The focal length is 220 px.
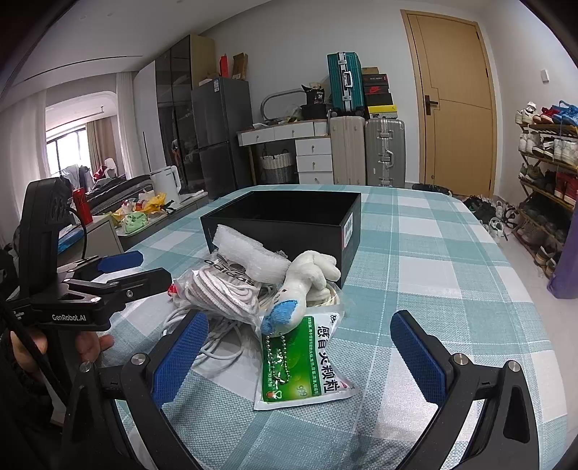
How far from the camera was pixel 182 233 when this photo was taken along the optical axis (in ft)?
1.382

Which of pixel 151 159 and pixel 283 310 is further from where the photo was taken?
pixel 151 159

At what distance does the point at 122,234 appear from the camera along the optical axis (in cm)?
78.2

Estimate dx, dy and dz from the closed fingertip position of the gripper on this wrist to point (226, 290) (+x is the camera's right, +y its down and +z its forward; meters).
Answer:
(-0.051, -0.009, 0.016)

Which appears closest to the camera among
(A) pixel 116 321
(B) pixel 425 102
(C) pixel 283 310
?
(C) pixel 283 310

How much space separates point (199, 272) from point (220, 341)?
0.071 m

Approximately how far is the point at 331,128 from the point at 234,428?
2.012 metres

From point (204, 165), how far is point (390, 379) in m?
2.736

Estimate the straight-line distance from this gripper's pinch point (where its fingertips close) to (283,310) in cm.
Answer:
1.2

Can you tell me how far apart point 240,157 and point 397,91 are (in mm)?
1820

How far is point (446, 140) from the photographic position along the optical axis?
1699mm

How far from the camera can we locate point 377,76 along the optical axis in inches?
57.04

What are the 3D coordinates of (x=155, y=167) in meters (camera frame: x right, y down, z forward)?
(-2.178, -1.257, 2.661)

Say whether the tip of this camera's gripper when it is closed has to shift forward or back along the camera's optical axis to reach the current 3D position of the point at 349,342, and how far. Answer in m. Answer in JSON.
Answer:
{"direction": "forward", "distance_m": 0.039}

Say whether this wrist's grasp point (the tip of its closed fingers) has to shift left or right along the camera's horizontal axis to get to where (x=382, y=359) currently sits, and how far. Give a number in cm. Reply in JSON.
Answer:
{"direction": "right", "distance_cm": 6.3}

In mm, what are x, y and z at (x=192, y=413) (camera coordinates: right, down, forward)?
(-78, 117, 114)

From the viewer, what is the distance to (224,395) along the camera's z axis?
0.427ft

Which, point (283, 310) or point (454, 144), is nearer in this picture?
point (283, 310)

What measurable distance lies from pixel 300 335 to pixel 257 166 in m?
2.449

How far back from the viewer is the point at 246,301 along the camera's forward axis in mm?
153

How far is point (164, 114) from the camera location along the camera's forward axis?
218.2 cm

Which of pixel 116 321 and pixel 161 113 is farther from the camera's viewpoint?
pixel 161 113

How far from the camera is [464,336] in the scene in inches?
5.77

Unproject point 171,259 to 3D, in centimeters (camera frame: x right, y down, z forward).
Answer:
(-21.0, 1.5, 32.1)

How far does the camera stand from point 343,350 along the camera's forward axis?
162mm

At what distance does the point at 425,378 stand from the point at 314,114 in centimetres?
211.8

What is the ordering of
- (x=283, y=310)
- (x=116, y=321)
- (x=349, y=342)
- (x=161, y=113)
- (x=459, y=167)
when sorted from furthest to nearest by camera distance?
(x=161, y=113) > (x=459, y=167) > (x=116, y=321) > (x=349, y=342) > (x=283, y=310)
